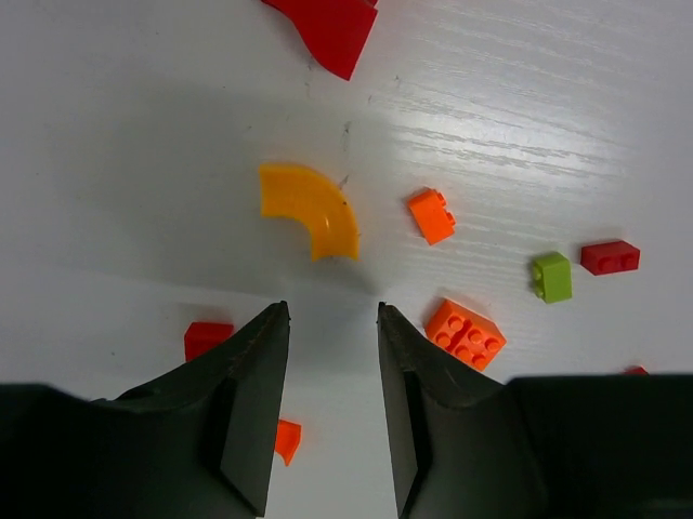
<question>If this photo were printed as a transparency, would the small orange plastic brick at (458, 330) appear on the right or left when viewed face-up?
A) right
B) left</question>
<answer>A</answer>
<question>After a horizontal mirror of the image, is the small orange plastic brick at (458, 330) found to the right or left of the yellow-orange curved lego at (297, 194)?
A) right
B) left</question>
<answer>B</answer>
